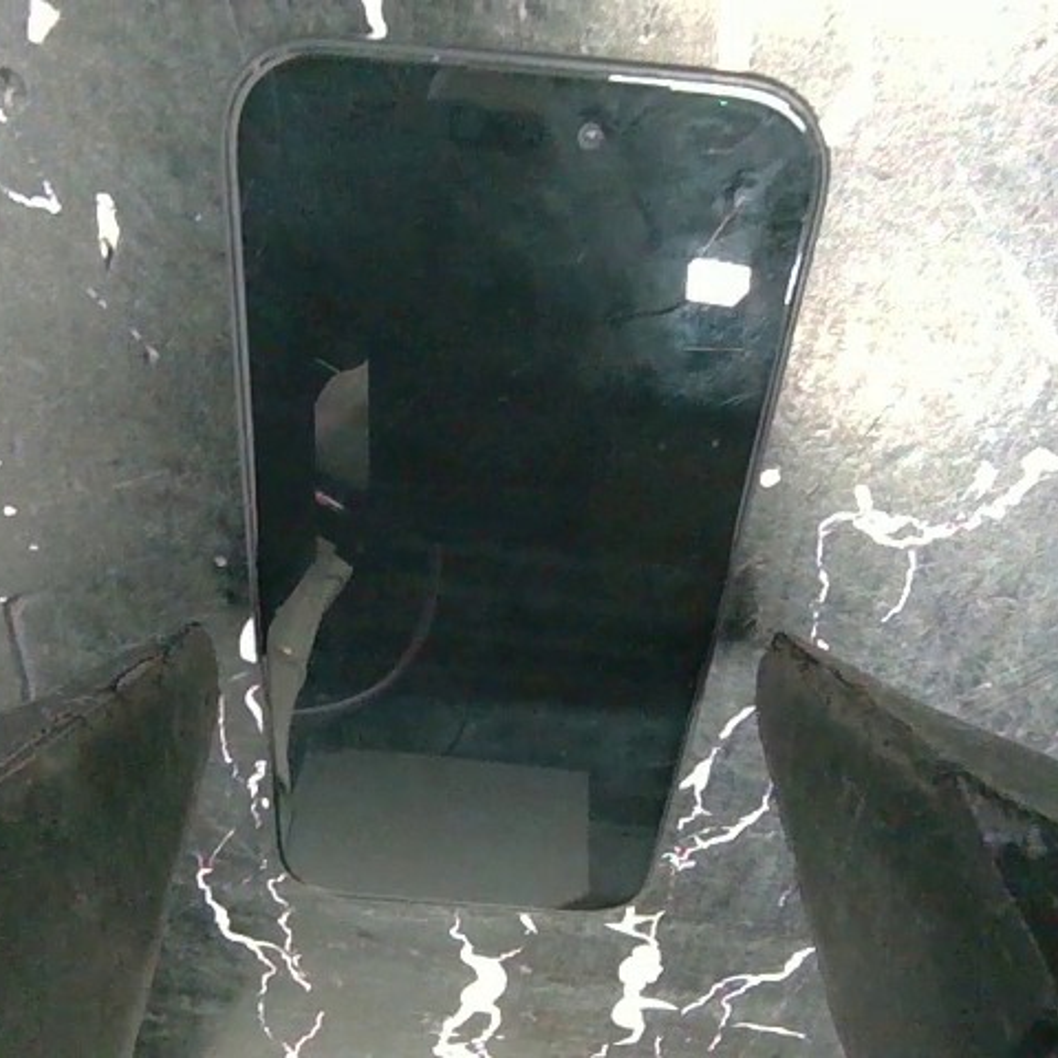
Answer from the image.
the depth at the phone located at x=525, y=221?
Looks like 11.5 centimeters.
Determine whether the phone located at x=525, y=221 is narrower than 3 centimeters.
No
